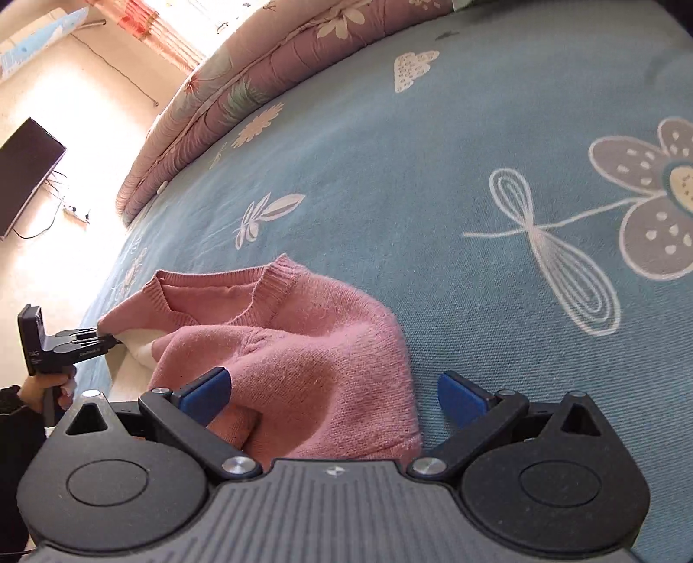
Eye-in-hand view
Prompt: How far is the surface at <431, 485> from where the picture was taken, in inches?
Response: It's about 2.0 in away.

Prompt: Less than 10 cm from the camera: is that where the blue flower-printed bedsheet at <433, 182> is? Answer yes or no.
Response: no

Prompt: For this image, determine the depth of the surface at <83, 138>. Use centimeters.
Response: 148.6 cm or so.

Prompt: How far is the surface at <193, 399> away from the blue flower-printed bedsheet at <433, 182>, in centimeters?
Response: About 20.5 cm, straight-line.

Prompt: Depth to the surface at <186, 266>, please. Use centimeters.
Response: I'd estimate 43.6 cm.

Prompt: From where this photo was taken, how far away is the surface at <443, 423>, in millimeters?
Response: It's roughly 126 mm from the lens.

